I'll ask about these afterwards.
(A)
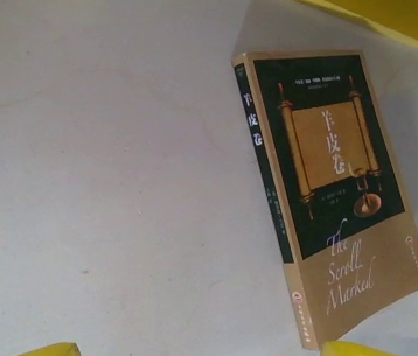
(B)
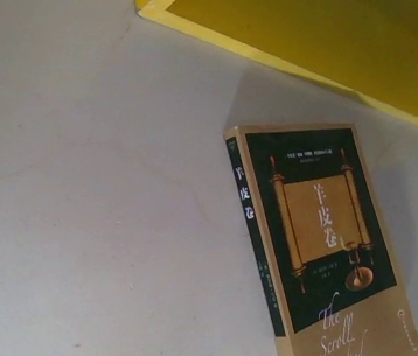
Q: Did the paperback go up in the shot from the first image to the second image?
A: no
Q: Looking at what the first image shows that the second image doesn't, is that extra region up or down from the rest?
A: down
